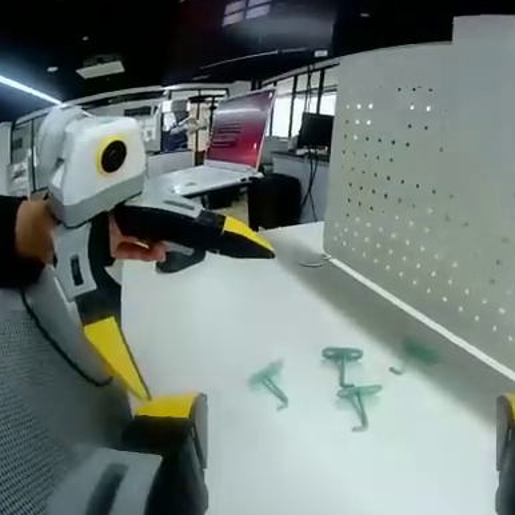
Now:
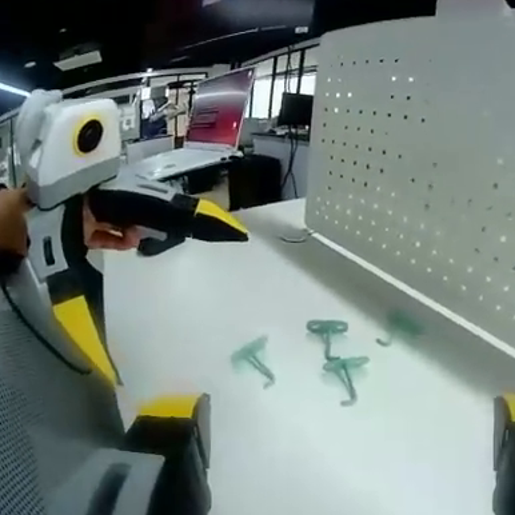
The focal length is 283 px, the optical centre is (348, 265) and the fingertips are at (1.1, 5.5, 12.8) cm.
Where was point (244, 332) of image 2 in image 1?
[261, 355]
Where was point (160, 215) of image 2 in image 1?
[187, 231]
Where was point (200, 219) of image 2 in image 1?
[227, 236]
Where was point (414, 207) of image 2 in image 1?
[431, 237]
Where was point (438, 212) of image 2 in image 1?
[454, 243]
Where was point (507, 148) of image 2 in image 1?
out of view
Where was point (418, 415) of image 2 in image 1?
[427, 443]
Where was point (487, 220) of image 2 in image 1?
[502, 252]
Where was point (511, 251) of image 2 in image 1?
out of view
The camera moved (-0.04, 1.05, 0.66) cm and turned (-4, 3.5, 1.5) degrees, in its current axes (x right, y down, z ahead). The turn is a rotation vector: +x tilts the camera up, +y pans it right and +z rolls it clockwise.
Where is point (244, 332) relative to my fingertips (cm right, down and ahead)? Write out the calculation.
Same point in image 1: (261, 355)
Lens distortion: small
Corrected for the turn = (261, 355) rotated by (4, -3.5, -1.5) degrees = (246, 338)
Disparity in y = 338 - 332 = 6 px, too small to triangulate
Depth ~ 29.0 cm
Right of the camera ~ -11.4 cm
Down from the camera ~ 7.4 cm
From the fingertips = (right, down, depth) - fingertips = (-11.4, 7.4, 29.0) - (1.1, 5.5, 12.8) = (-12.5, 1.9, 16.2) cm
Is that point where the fingertips would close? no
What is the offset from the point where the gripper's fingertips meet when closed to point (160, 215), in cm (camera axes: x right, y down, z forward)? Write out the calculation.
Same point in image 1: (187, 231)
Lens distortion: too large to triangulate
Depth ~ 17.8 cm
Right of the camera ~ -14.2 cm
Down from the camera ~ -3.8 cm
From the fingertips = (right, down, depth) - fingertips = (-14.2, -3.8, 17.8) - (1.1, 5.5, 12.8) = (-15.3, -9.3, 5.0) cm
Is that point where the fingertips would close? no
